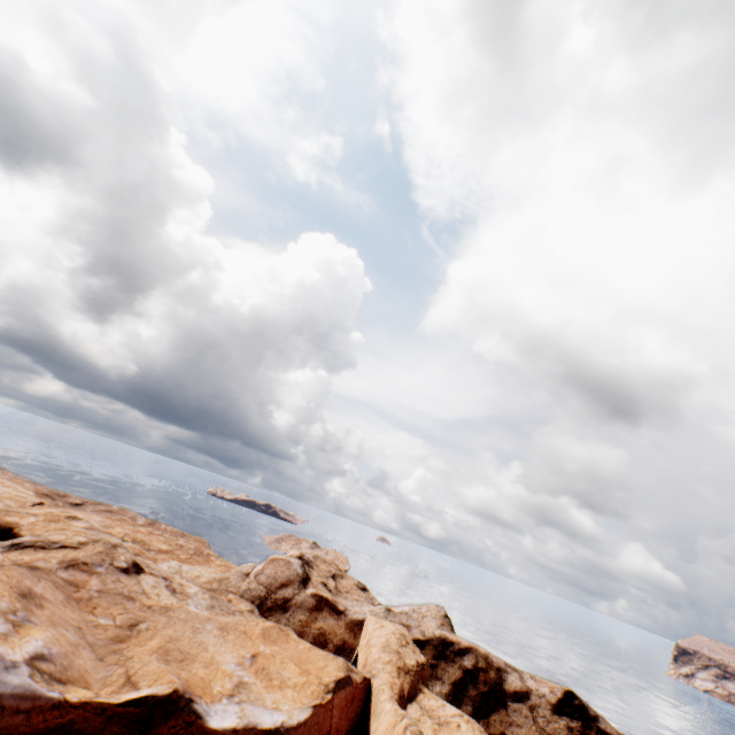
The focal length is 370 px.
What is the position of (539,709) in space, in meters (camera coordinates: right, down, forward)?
(15.88, 31.61, 34.00)

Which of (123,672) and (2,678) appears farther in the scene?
(123,672)

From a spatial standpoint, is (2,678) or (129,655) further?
(129,655)

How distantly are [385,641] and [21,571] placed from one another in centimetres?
2490

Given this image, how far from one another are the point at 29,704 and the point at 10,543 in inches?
574

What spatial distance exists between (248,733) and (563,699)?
33282mm

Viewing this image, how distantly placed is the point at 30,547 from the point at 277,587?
24.0 meters

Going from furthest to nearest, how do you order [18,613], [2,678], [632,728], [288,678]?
[632,728] → [288,678] → [18,613] → [2,678]

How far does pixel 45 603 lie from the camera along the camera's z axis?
17641 mm

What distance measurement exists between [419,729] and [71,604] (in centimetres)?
2160

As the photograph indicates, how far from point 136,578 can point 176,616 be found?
4445mm

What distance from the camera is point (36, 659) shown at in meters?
14.1

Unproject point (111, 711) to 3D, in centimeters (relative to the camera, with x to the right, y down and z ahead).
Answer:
(-987, 1329, 1420)

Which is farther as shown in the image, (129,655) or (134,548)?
(134,548)

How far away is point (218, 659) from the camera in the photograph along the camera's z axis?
21672 mm

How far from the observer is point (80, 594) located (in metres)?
21.6

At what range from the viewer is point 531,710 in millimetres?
34031

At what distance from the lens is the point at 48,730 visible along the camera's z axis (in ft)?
43.5

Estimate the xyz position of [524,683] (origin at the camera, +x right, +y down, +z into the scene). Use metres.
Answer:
(15.21, 30.70, 35.66)

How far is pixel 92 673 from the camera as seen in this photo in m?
16.1

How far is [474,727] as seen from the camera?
2527 cm

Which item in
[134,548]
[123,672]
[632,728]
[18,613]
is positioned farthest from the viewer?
[632,728]

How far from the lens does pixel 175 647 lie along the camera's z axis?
21.3m
